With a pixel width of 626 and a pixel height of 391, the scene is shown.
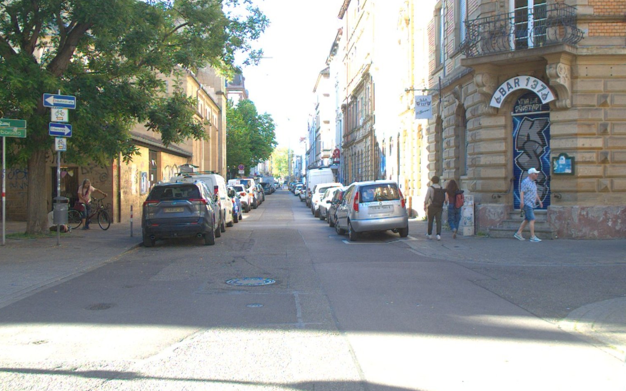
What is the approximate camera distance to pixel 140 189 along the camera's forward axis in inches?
1208

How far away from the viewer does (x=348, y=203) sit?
19.2m

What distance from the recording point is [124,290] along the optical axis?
31.5 ft

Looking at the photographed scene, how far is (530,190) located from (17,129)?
12.8 meters

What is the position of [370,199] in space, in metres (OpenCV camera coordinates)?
(1.61, 0.10, 18.96)

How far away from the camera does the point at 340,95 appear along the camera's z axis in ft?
217

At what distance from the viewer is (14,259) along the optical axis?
14053mm

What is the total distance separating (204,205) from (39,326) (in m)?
9.87

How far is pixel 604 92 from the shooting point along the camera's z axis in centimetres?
1708

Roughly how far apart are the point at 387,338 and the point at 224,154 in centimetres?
6538

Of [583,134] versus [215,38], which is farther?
[215,38]

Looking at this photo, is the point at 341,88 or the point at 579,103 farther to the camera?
the point at 341,88

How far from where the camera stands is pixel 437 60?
2511 cm

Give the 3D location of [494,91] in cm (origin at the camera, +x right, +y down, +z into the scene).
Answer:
(494, -270, 1832)

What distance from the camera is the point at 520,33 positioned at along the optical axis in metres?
19.5

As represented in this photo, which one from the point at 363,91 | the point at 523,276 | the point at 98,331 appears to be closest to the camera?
the point at 98,331

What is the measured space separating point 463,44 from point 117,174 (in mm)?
14087

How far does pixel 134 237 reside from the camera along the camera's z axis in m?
19.1

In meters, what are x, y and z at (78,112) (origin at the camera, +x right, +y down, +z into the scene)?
(-6.13, -2.06, 17.35)

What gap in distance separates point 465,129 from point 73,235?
1255 cm

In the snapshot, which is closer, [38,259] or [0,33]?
[38,259]

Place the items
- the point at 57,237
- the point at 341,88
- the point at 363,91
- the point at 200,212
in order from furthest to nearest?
the point at 341,88 → the point at 363,91 → the point at 57,237 → the point at 200,212

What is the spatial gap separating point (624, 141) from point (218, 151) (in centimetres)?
5510
